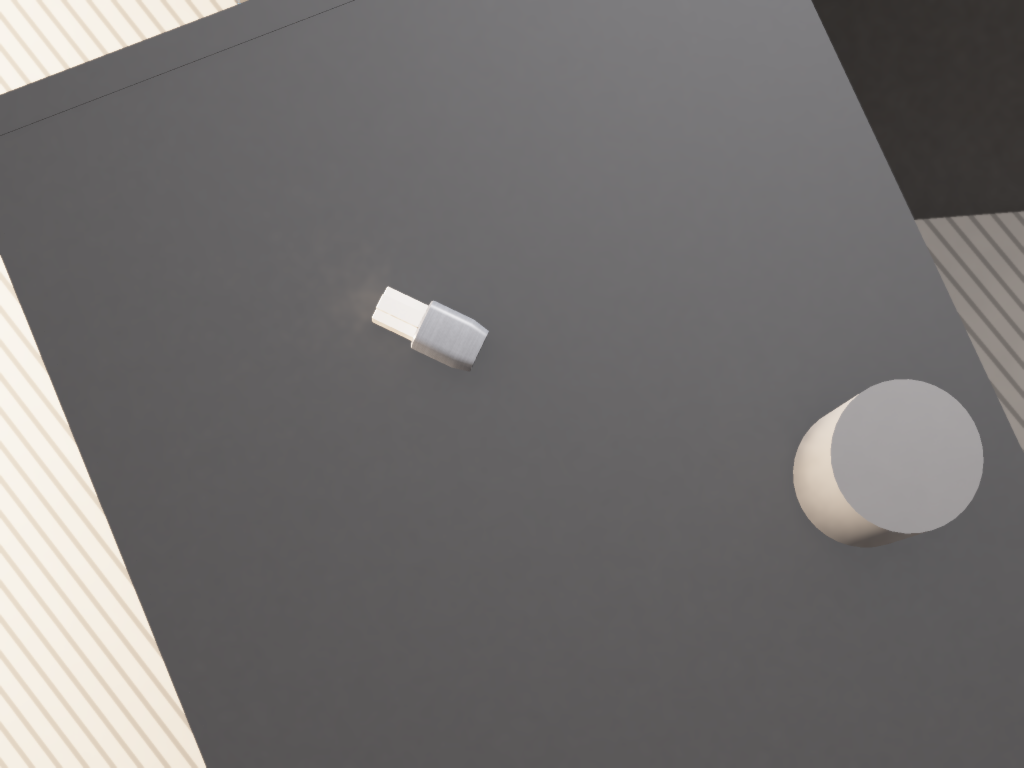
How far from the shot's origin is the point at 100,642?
3.946 ft

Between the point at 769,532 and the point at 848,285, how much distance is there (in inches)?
3.47

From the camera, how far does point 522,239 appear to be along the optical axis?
25.02 inches

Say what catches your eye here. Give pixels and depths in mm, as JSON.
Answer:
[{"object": "plug", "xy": [432, 329], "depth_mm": 616}]

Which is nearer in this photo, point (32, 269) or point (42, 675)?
point (32, 269)

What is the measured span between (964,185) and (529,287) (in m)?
0.640

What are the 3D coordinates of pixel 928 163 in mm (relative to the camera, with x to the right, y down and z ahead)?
(248, -132, 1139)

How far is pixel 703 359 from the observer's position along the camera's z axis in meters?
0.633

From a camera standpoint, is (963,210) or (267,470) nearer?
(267,470)

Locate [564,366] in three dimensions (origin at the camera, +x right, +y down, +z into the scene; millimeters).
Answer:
(17, -6, 629)

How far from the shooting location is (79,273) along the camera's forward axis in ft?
2.044

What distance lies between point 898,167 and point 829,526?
0.571 m

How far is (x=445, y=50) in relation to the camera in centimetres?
64.4

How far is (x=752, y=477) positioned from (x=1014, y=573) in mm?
92

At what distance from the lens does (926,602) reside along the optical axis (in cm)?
62.5

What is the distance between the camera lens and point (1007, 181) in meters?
1.202

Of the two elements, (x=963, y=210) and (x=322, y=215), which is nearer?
(x=322, y=215)

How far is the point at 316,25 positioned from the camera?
643mm
